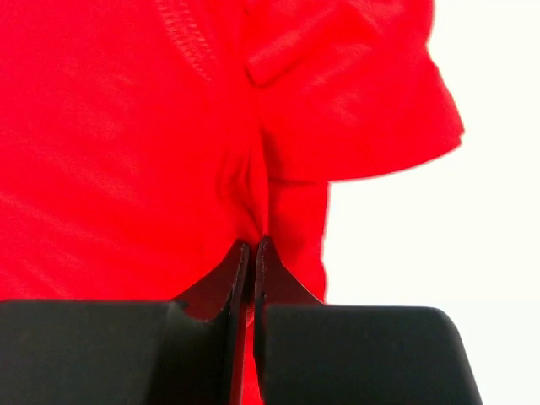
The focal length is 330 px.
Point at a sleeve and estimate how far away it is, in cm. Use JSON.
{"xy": [355, 101], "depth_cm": 15.6}
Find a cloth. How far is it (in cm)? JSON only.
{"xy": [173, 128], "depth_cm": 16.5}
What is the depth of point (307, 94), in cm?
15.4
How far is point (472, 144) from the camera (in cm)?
18.2
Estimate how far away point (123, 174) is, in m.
0.171
